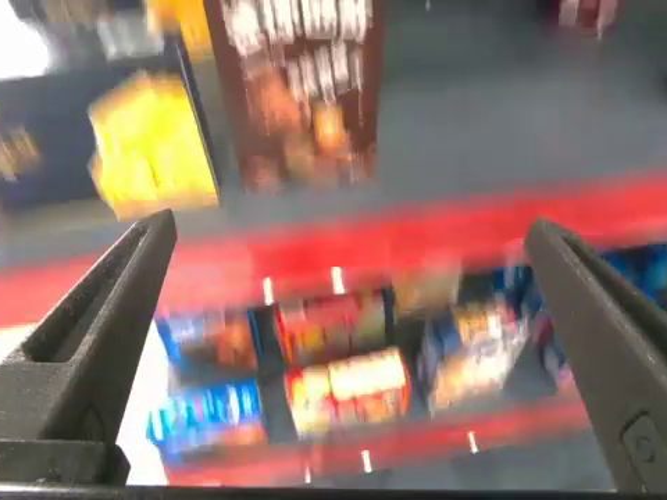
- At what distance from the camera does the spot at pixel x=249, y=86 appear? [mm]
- roughly 235mm
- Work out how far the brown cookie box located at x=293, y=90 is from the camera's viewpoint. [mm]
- roughly 242mm
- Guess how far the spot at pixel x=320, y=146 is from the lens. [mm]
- roughly 272mm
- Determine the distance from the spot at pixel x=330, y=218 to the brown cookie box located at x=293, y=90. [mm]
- roughly 76mm
